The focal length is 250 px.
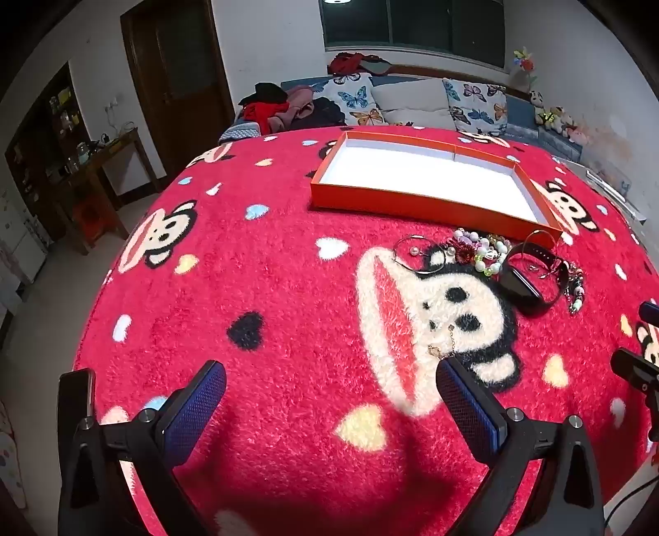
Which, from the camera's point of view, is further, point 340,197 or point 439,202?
point 340,197

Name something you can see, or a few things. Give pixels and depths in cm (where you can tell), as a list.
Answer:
- dark door (177, 83)
- red monkey-print blanket (268, 288): 21.2 cm
- black band (531, 284)
- small gold chain (434, 350)
- beaded charm bracelet (577, 288)
- wooden side table (98, 162)

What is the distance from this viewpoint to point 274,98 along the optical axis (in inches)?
47.31

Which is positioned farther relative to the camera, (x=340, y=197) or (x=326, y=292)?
(x=340, y=197)

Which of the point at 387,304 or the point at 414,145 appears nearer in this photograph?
the point at 387,304

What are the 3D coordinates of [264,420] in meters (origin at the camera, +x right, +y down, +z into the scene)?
(-0.042, 0.086, 0.143)

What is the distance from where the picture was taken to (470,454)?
11.4 centimetres

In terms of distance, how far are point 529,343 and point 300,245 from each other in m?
0.225

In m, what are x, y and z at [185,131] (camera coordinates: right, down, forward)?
(-1.351, -1.445, 1.738)

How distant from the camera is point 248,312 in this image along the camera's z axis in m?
0.198

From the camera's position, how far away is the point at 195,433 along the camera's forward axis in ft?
0.248

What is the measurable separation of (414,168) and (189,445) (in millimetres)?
389

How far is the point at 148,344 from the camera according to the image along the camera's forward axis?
0.184 m

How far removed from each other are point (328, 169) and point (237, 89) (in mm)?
1981

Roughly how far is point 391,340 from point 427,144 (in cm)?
33.8

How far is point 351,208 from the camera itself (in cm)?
26.5

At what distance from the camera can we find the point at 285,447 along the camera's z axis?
13.1cm

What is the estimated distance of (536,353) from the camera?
0.146 m
